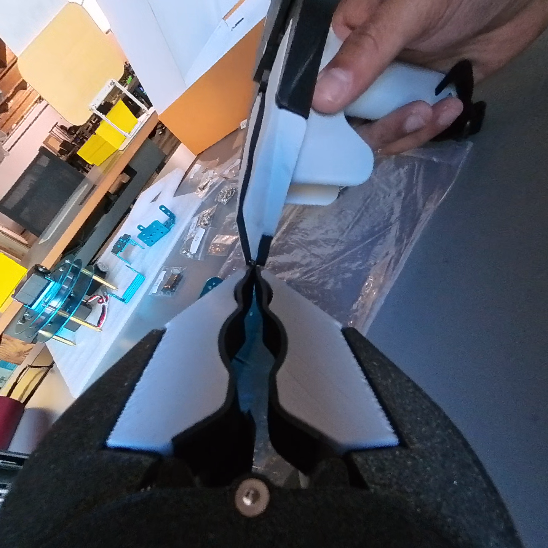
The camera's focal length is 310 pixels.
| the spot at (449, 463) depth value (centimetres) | 6.0 |
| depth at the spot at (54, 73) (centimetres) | 104.8 |
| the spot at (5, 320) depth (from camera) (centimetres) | 99.6 |
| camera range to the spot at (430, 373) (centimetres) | 14.2 |
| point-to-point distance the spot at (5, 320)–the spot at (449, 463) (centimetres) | 134.9 |
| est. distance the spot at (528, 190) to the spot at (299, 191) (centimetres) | 11.5 |
